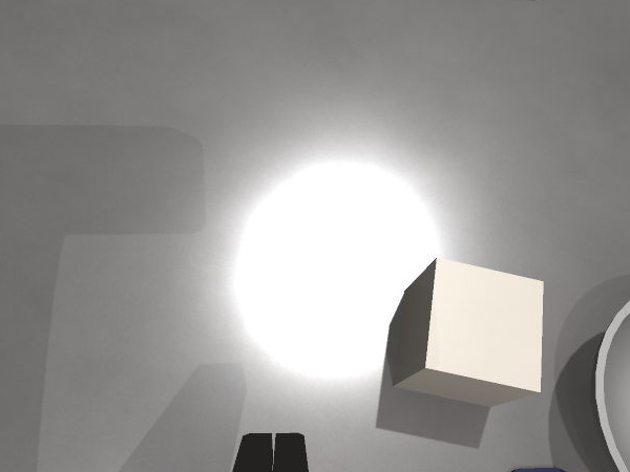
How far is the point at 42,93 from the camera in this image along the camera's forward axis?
25.5cm

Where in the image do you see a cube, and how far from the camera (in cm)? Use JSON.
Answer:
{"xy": [470, 335], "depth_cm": 20.2}

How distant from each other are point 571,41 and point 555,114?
49 millimetres

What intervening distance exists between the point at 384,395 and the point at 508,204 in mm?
104

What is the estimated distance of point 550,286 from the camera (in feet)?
0.844

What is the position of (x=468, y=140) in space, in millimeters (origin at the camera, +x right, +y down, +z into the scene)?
(70, -44, 280)

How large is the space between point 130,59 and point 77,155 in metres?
0.053

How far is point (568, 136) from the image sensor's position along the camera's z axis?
289mm

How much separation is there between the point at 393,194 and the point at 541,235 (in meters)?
0.067

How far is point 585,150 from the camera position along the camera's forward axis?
0.288m

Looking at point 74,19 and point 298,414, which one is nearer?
point 298,414

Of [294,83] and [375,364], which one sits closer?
[375,364]

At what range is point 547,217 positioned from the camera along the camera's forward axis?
270 mm

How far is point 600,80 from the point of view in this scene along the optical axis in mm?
306

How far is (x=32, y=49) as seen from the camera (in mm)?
263

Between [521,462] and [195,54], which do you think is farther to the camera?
[195,54]

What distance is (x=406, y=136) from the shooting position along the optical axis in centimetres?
27.5

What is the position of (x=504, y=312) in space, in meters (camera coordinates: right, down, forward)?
(0.064, 0.026, 0.207)
